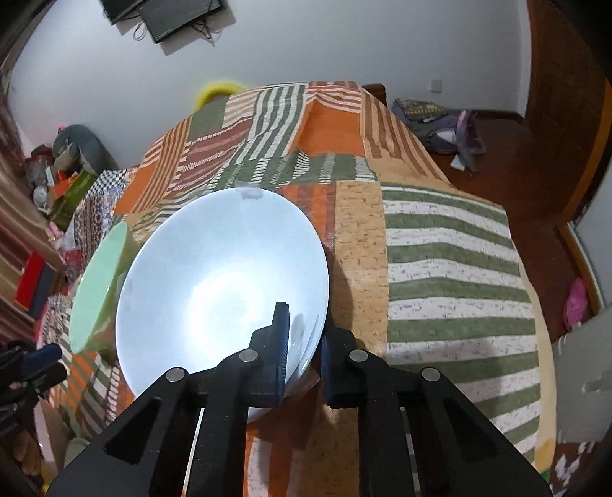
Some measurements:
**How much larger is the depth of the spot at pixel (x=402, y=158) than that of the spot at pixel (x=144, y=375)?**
0.212 m.

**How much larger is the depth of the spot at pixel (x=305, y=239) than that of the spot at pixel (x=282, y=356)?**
0.048 m.

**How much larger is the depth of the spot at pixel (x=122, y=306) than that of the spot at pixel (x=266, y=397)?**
0.067 m.

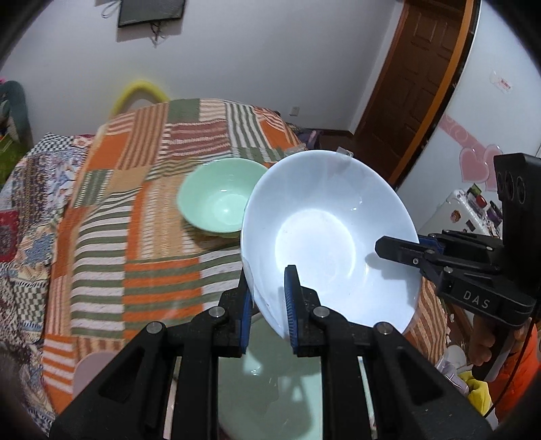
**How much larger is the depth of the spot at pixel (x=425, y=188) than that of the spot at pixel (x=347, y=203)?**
0.886 m.

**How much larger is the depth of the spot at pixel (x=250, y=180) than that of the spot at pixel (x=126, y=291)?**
0.116 m.

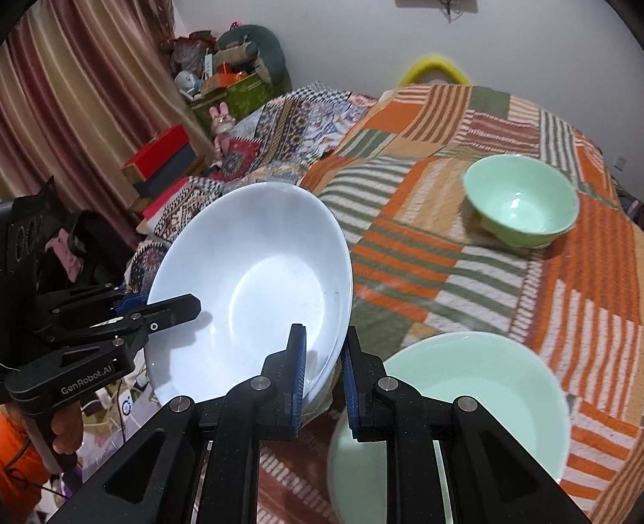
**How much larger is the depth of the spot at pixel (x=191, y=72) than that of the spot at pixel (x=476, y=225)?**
1.017 m.

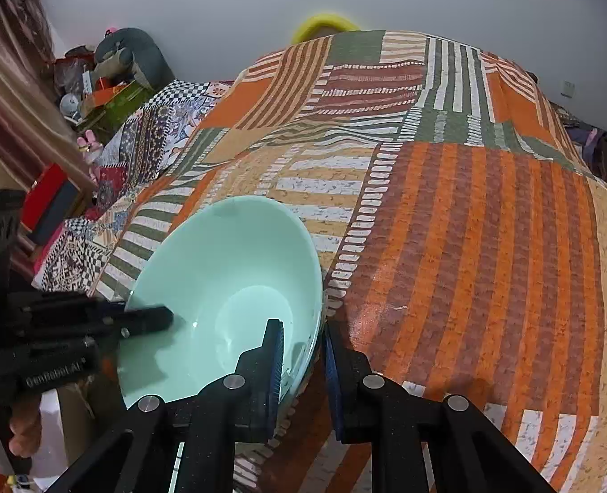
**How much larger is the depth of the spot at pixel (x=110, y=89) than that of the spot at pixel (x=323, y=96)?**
0.590 m.

